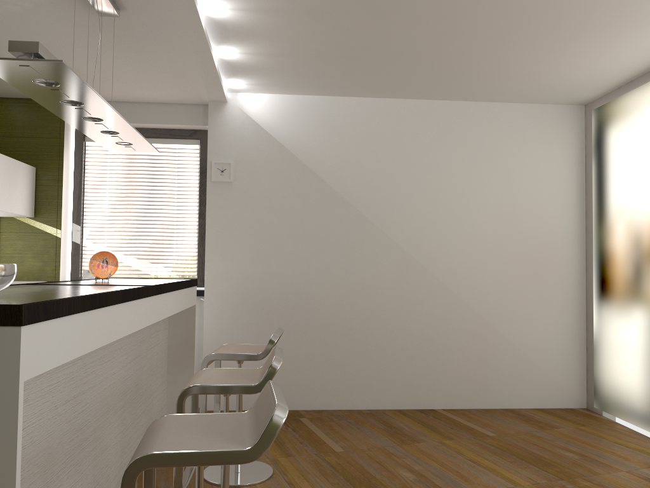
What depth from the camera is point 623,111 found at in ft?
14.9

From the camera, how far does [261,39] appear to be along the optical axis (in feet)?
12.4

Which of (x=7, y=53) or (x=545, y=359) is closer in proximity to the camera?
(x=7, y=53)

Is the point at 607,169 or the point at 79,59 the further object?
the point at 607,169

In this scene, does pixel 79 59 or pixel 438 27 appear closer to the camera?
pixel 438 27

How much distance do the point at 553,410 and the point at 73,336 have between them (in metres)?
4.43

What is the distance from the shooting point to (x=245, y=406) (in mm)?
4834

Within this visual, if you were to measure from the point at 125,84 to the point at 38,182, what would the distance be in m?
1.22

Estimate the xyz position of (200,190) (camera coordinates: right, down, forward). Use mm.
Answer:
(-1133, -484, 5139)

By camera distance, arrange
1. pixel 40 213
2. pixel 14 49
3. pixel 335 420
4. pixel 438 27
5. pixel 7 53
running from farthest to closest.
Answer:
pixel 40 213
pixel 335 420
pixel 7 53
pixel 438 27
pixel 14 49

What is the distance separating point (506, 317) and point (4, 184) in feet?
14.1

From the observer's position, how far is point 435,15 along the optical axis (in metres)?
3.38

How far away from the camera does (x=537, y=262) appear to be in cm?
509

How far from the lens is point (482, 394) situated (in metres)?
5.00

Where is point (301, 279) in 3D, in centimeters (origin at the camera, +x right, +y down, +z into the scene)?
(-21, 31, 491)

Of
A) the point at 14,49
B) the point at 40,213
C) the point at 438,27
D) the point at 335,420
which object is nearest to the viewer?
the point at 14,49

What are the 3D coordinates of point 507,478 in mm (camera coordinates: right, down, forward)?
(1084, 1389, 3343)

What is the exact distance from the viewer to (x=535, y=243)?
5090 mm

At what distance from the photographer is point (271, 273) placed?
4894 mm

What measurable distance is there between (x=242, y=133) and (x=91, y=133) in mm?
1829

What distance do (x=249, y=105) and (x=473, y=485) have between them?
346cm

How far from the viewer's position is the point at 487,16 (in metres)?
3.39

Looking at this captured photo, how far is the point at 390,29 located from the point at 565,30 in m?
1.11
